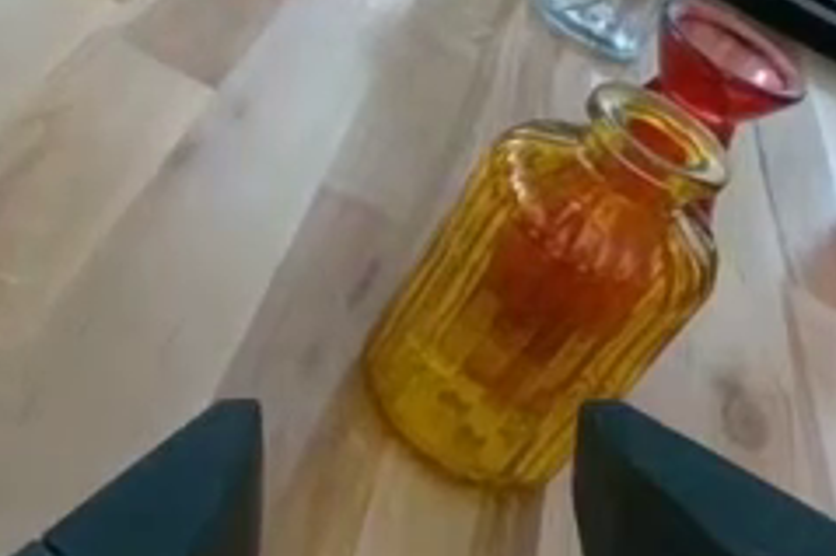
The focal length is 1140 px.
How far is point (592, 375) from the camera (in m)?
0.260
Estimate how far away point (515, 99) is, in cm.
46.3
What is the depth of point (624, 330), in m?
0.252
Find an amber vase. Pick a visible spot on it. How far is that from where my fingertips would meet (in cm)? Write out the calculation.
Where the fingertips would meet: pixel (438, 451), depth: about 11.0 cm
Amber vase: pixel (561, 281), depth: about 24.9 cm
Ahead = object depth - fingertip depth = 24.9 - 11.0 = 13.9 cm
Right of the fingertips: about 4.0 cm
Down from the fingertips: about -1.3 cm
Total distance = sqrt(ahead^2 + right^2 + down^2) = sqrt(13.9^2 + 4.0^2 + (-1.3)^2) = 14.5 cm
